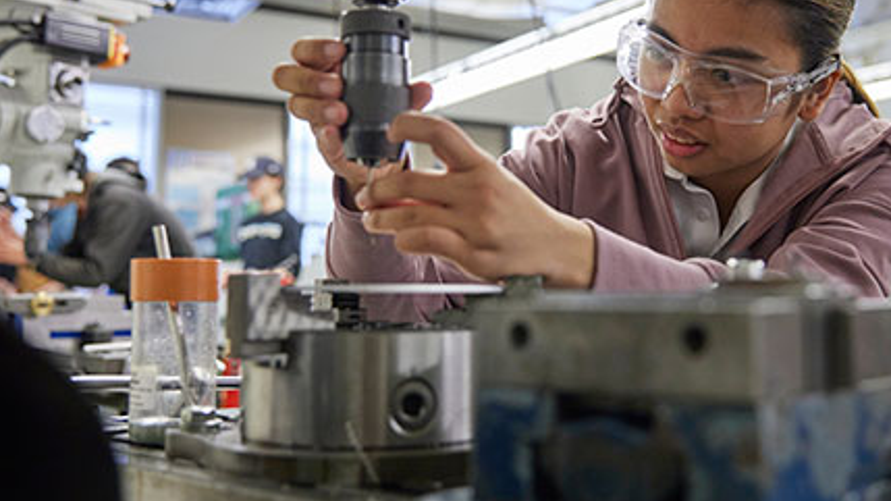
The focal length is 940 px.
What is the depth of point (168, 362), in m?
0.925
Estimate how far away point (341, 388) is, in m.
0.636
